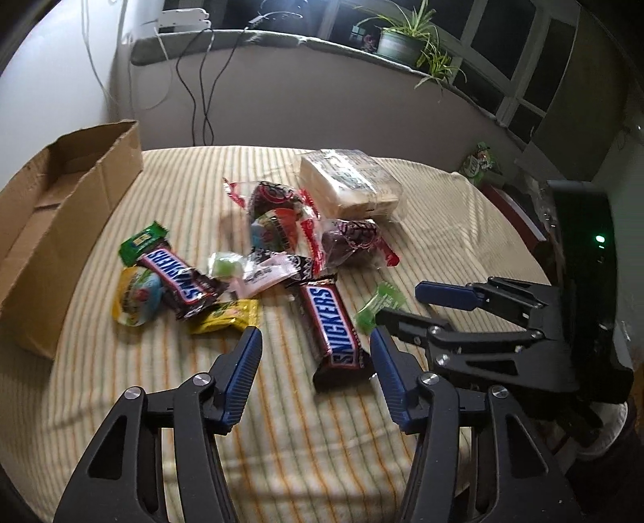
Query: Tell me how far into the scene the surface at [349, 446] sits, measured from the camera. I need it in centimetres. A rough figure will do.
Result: 11 centimetres from the camera.
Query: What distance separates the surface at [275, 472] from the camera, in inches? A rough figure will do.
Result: Looks like 4 inches.
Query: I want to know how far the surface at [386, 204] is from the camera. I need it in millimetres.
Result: Around 231 millimetres.
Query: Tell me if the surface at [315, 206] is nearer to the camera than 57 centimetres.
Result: Yes
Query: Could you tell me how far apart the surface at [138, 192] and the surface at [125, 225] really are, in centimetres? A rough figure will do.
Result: Straight line: 5 centimetres.
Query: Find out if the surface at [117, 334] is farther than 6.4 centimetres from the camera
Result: Yes
